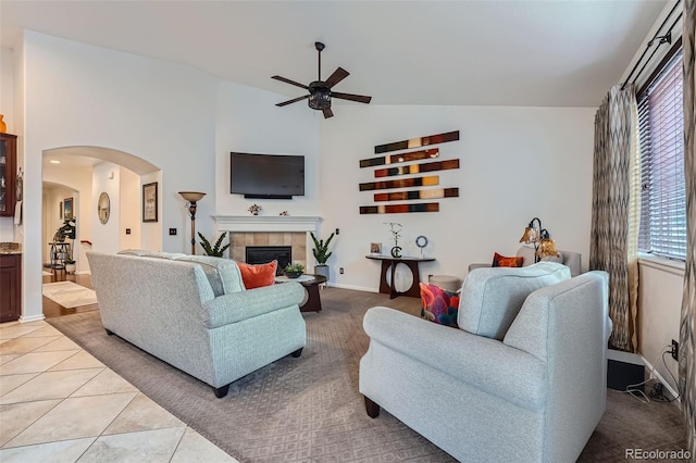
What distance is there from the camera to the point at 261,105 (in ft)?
18.2

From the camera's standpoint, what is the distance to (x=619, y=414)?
188cm

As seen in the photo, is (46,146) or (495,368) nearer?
(495,368)

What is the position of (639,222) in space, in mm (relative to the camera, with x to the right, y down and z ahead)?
(2655, -84, 2947)

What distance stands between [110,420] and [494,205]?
14.9 ft

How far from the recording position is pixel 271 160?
217 inches

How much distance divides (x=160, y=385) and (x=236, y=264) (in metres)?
0.94

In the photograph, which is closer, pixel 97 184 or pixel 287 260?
pixel 287 260

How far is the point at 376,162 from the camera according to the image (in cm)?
534

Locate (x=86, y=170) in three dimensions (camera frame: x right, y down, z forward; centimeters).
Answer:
(-617, -145, 765)

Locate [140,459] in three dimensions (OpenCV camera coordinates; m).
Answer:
(-0.96, 1.06, 1.51)

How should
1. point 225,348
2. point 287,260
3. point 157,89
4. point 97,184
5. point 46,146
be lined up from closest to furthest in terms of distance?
point 225,348 → point 46,146 → point 157,89 → point 287,260 → point 97,184

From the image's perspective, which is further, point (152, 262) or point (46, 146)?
point (46, 146)

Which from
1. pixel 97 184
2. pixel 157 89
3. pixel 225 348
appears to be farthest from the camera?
pixel 97 184

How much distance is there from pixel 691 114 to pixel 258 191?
5023 mm

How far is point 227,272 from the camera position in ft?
7.22

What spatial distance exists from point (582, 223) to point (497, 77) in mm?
2123

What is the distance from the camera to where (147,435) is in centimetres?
168

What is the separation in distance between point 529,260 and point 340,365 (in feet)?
8.53

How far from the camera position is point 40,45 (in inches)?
146

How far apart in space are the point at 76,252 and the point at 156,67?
5728 millimetres

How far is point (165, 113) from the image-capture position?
463 centimetres

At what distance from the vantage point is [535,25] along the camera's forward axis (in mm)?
2766
